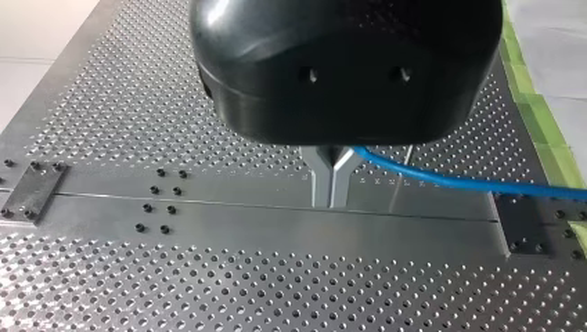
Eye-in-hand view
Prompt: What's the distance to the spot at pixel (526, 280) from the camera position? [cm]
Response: About 48.5 cm

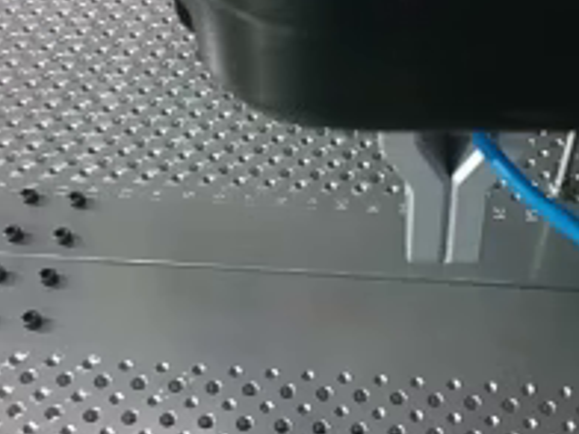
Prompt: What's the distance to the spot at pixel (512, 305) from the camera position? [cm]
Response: About 51.5 cm

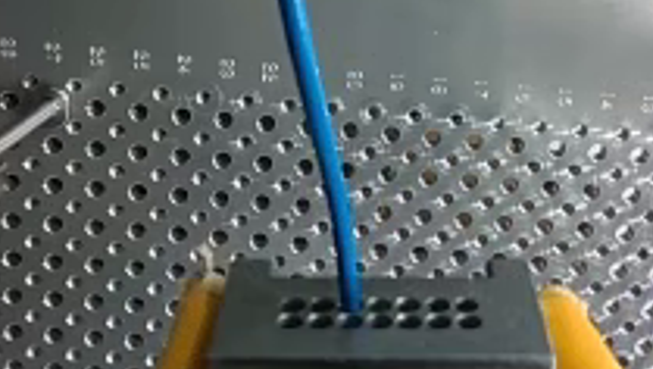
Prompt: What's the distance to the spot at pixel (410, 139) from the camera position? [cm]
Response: About 44.8 cm

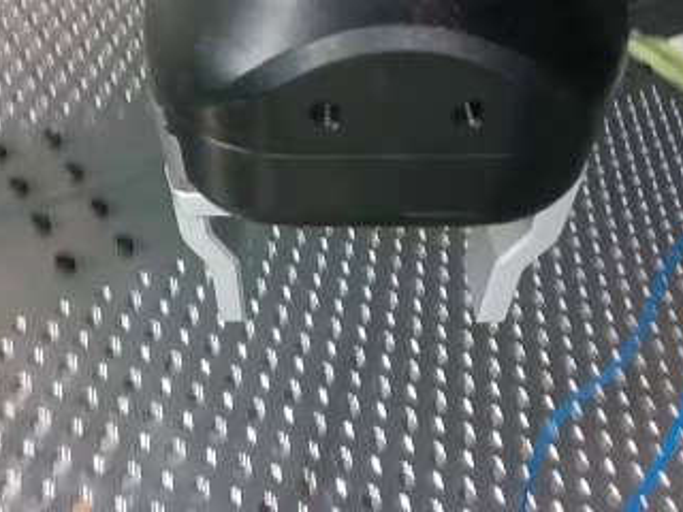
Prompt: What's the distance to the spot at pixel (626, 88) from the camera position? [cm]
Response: About 57.0 cm

